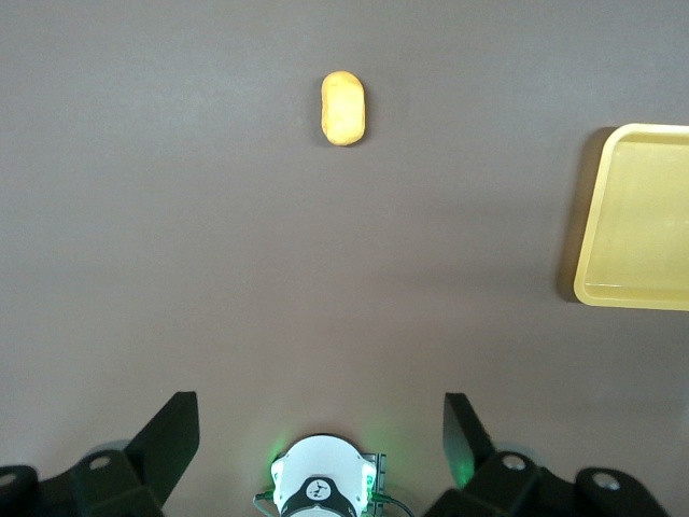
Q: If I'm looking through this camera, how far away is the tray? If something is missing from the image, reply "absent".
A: 59.5 centimeters
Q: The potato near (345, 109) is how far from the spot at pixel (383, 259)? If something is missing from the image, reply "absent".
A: 22.3 centimeters
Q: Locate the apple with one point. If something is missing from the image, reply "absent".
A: absent
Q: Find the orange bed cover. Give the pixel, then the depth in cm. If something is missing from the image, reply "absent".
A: absent
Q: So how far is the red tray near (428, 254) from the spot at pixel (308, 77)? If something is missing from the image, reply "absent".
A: absent
